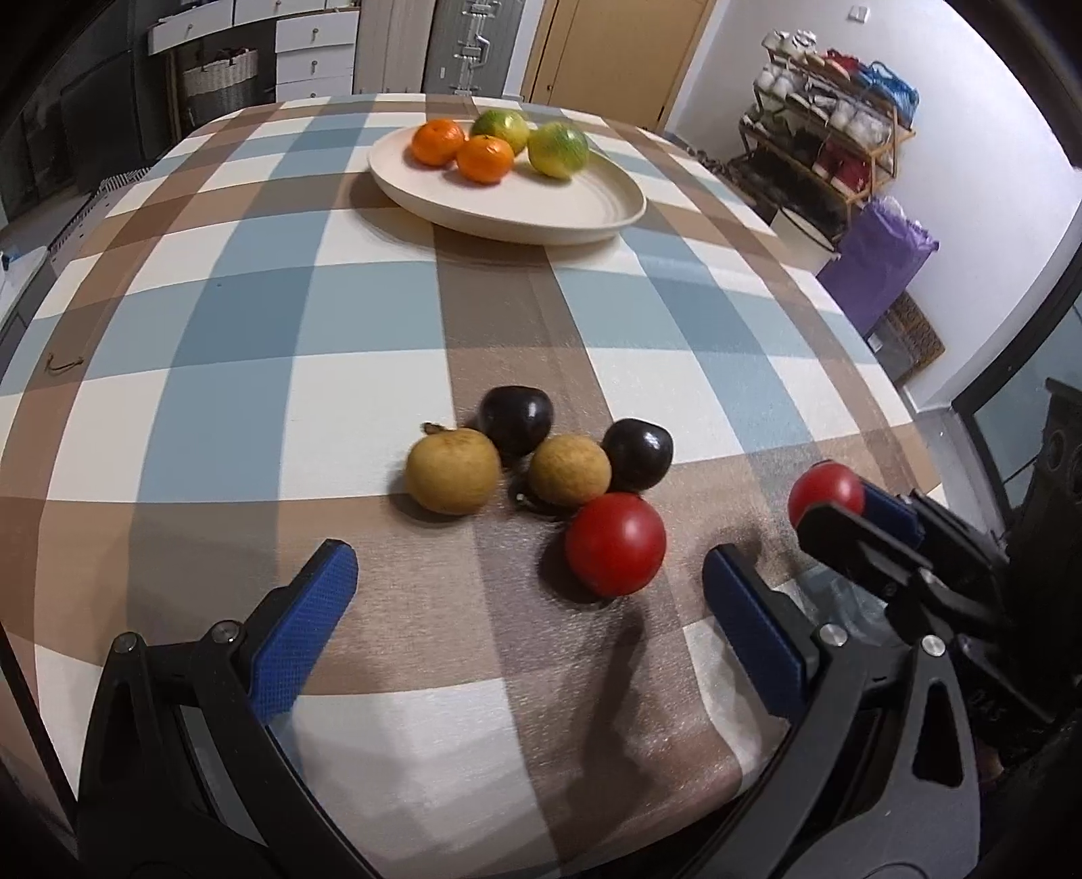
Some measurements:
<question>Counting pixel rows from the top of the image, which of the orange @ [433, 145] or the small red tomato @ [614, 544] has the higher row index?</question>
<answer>The small red tomato.</answer>
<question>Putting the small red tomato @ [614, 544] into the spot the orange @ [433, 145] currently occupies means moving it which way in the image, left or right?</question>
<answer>Left.</answer>
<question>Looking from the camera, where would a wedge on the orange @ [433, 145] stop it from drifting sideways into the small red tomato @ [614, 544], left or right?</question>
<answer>Right.</answer>
